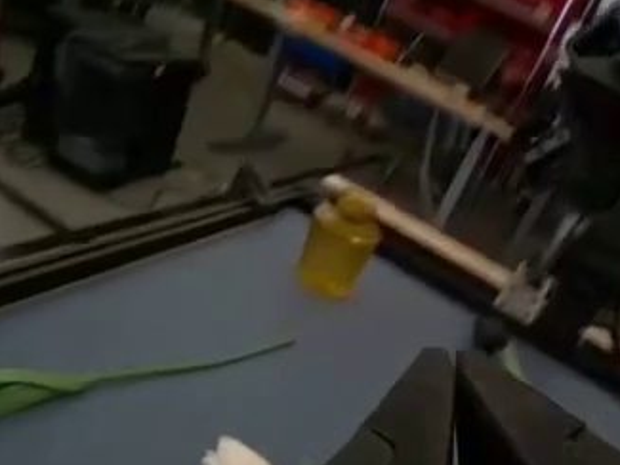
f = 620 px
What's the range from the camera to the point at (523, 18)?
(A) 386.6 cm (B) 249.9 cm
(A) 386.6 cm
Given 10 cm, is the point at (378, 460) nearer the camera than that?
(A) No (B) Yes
(B) Yes
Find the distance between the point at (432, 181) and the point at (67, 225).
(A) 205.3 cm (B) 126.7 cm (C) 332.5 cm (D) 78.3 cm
(A) 205.3 cm
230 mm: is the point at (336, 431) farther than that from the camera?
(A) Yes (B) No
(A) Yes
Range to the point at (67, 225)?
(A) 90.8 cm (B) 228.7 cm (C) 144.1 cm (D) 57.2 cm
(B) 228.7 cm
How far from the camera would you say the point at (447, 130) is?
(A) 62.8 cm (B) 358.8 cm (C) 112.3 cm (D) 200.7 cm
(B) 358.8 cm
